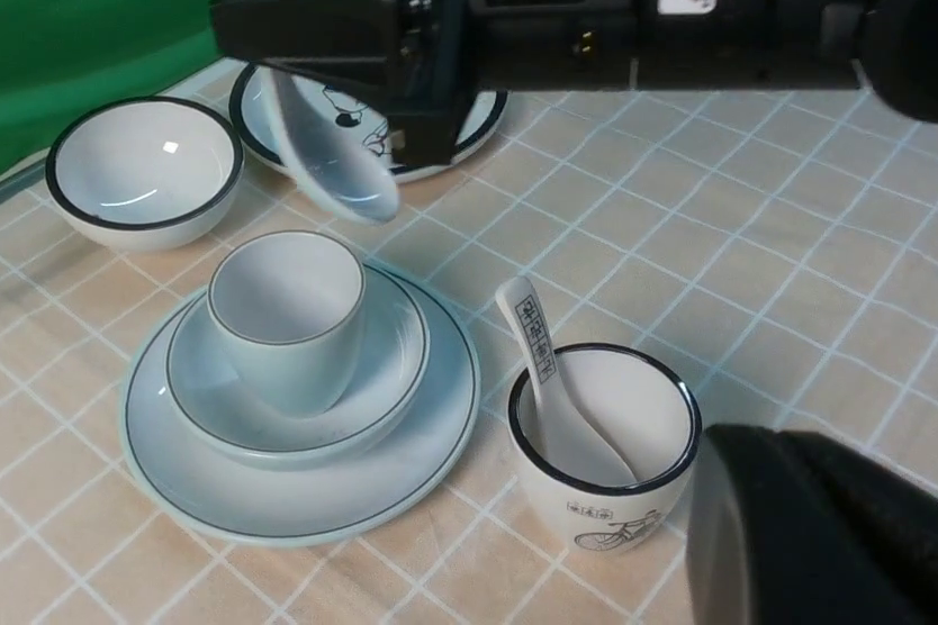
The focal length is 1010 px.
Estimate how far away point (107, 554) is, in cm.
46.5
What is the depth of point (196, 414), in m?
0.47
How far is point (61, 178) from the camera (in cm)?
58.5
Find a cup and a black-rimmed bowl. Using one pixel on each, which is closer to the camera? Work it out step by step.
Cup: at (286, 311), depth ≈ 48.7 cm
Black-rimmed bowl: at (146, 170), depth ≈ 62.5 cm
Comparison: 48.7 < 62.5
Closer to the camera: cup
